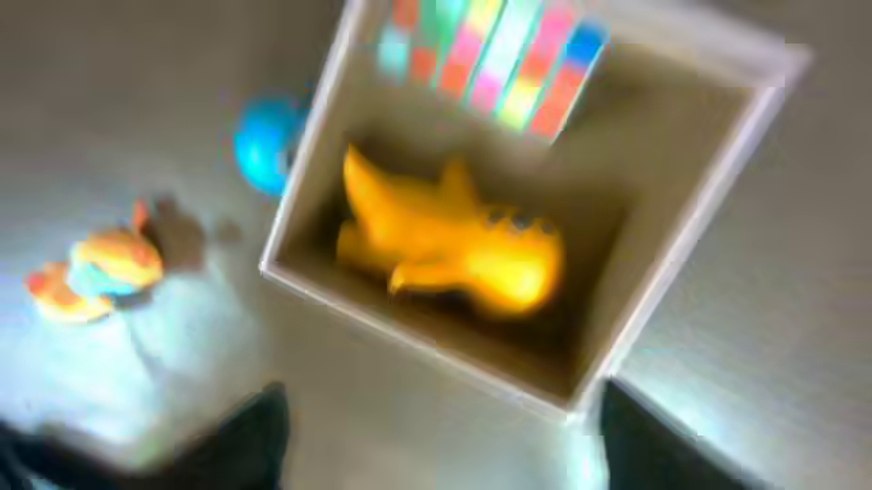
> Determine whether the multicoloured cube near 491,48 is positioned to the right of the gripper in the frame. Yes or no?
yes
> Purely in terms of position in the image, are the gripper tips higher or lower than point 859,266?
In the image, the gripper tips appear lower than point 859,266.
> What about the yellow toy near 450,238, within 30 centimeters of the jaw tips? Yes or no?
yes
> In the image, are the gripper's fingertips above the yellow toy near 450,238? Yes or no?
No.
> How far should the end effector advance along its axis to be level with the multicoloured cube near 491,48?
Still 0.184 meters.
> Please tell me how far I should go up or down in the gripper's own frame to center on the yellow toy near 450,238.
It's 0.030 meters down.
